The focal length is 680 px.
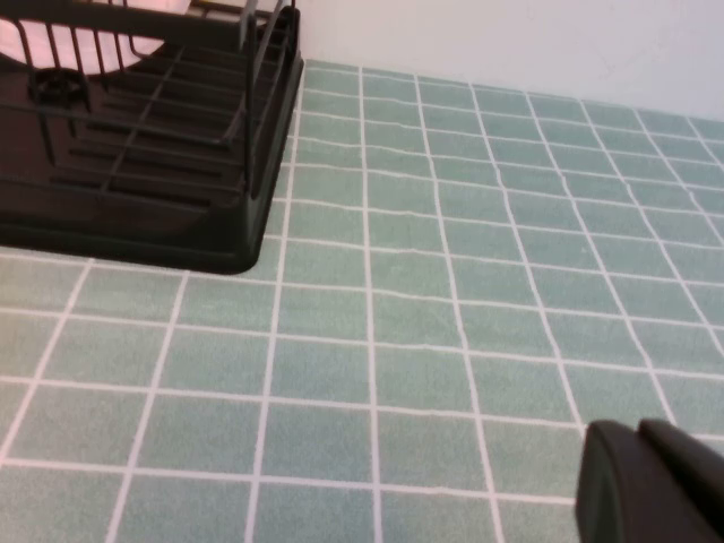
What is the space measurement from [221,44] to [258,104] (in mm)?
124

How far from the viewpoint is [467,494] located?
0.276m

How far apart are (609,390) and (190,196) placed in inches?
9.15

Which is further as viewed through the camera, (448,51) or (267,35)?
(448,51)

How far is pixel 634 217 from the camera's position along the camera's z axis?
447mm

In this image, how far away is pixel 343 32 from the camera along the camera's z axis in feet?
1.767

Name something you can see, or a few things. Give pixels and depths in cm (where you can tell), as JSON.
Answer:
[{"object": "pink plate", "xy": [35, 40]}, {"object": "rack", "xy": [147, 170], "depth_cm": 37.8}]

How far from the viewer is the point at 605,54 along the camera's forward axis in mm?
547

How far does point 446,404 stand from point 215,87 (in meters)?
0.275

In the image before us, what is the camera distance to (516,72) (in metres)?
0.558

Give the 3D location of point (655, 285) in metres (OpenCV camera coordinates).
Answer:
(0.174, 0.004, 0.398)

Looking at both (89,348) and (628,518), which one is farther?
(89,348)

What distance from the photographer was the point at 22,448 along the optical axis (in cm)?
26.0

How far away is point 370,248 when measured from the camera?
0.382m

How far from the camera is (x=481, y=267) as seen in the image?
38.5 cm

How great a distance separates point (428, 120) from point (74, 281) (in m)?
0.282

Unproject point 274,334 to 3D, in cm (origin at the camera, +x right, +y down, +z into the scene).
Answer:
(-3.7, 2.6, 32.3)

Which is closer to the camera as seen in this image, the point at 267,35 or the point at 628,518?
the point at 628,518
